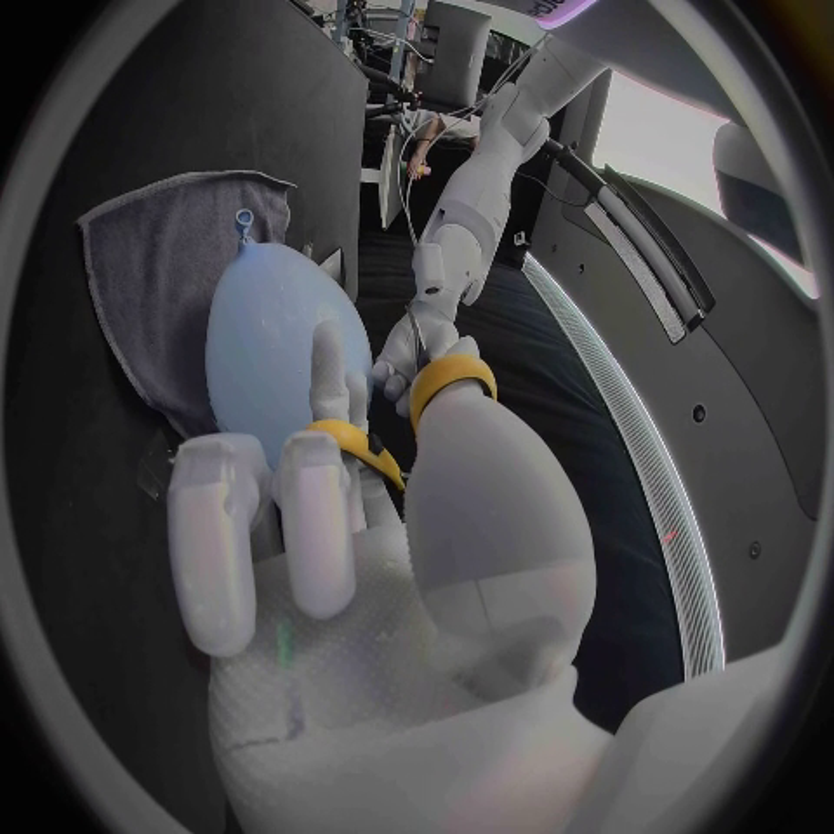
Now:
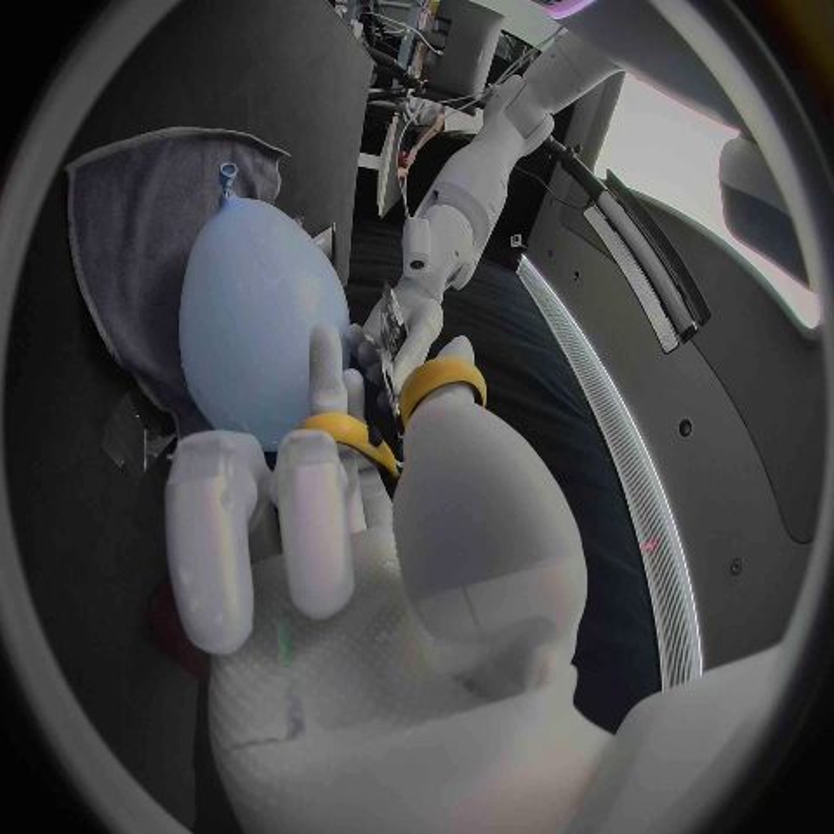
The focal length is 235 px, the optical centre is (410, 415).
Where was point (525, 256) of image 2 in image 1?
[529, 253]
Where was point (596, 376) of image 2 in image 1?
[608, 368]
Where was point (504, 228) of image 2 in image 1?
[509, 233]
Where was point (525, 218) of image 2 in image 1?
[527, 217]
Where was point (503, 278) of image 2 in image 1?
[509, 278]
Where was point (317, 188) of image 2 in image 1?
[323, 213]
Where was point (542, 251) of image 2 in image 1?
[546, 246]
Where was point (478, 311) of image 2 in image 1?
[487, 314]
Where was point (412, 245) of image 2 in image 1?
[426, 273]
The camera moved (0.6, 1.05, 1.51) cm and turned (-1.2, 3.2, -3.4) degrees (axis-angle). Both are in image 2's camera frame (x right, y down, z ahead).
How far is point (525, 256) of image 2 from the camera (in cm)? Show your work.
Same point in image 1: (529, 253)
Lens distortion: too large to triangulate
Estimated depth ≈ 249.6 cm
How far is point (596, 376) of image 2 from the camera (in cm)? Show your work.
Same point in image 1: (608, 368)
Lens distortion: too large to triangulate
Estimated depth ≈ 138.6 cm
